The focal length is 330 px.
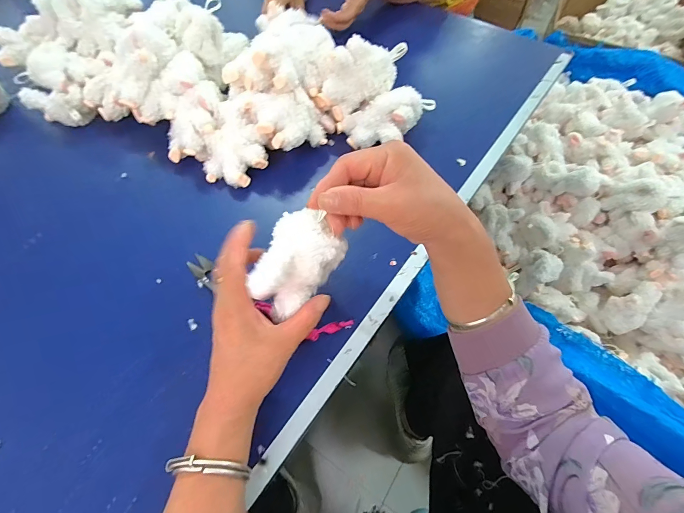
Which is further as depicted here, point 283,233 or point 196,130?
point 196,130

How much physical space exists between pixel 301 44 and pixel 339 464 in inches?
33.26

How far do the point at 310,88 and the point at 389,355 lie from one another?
0.649m

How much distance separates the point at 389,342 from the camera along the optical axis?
859 mm

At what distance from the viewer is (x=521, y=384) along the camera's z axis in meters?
0.291

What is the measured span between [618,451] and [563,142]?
81.2cm

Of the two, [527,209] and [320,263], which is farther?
[527,209]

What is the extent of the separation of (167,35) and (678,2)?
1676 millimetres

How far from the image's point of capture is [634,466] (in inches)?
9.42

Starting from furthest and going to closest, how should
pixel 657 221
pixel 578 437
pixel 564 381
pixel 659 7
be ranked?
pixel 659 7 → pixel 657 221 → pixel 564 381 → pixel 578 437

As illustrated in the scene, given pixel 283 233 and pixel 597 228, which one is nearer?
pixel 283 233

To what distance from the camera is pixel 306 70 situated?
18.25 inches

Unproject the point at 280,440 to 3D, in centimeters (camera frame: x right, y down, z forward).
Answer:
(-6.0, 18.0, 32.4)

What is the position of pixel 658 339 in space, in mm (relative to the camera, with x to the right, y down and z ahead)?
(666, 176, 695)

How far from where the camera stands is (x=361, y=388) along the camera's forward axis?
0.845m

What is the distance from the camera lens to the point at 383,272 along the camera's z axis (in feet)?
1.350

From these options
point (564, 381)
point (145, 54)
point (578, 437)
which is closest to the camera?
point (578, 437)

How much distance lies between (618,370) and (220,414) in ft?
2.217

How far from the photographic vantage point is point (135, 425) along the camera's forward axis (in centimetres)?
33.5

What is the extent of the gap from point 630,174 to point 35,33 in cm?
119.7

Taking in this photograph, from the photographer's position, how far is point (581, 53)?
1.028 m

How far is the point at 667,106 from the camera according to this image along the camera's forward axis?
2.726 feet

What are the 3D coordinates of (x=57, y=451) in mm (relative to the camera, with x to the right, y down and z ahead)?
(-278, 191, 322)
